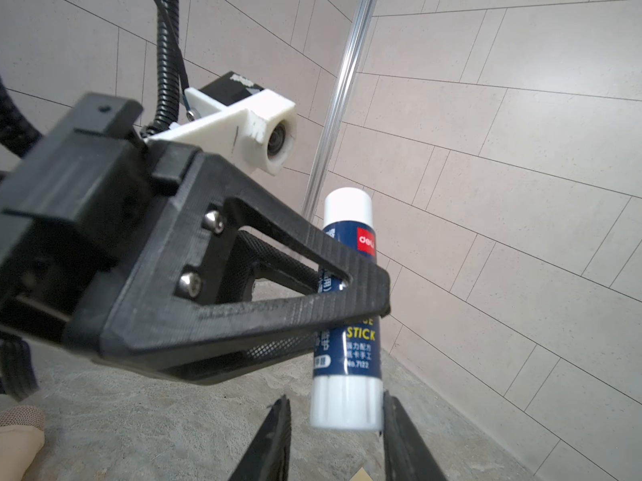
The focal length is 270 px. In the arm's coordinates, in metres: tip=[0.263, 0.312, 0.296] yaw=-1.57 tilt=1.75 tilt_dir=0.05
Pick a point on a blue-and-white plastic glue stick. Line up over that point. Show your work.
Blue-and-white plastic glue stick: at (348, 359)
Going straight down, the gripper lands at: (332, 414)
Error right in the image ≈ -0.001 m
Error up in the image ≈ 0.002 m
Image right, in the arm's axes = (cos(yaw), sin(yaw)) = (cos(-1.57), sin(-1.57)) = (0.001, -1.000)
Image up, in the arm's axes = (-sin(yaw), cos(yaw)) = (1.000, 0.001)
Move = error right · image right + error up · image up = -0.001 · (0.001, -1.000) + 0.002 · (1.000, 0.001) = (0.002, 0.001) m
Goal = tip + move = (0.263, 0.312) + (0.002, 0.001) = (0.265, 0.313) m
Length of the move = √(0.002² + 0.001²) = 0.002 m
Lined up already (within 0.02 m)? 0.002 < 0.02, so yes
